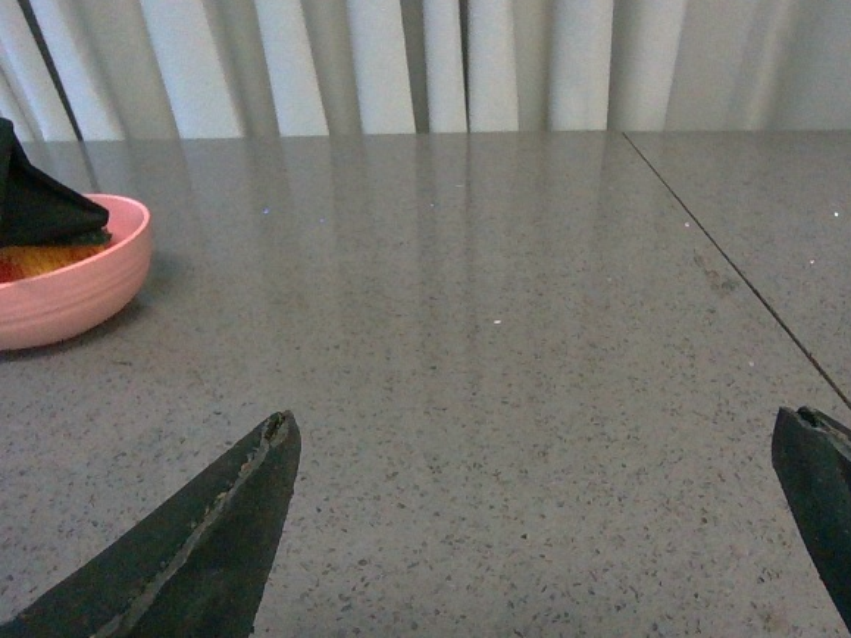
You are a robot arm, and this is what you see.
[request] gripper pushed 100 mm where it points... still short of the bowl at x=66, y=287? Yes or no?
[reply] Yes.
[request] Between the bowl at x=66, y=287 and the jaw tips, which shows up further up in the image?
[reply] The bowl at x=66, y=287 is further up in the image.
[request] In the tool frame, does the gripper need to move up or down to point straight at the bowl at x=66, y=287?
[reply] Move the gripper down.
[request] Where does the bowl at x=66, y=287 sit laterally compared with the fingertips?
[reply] Should be 21.2 cm to the left.
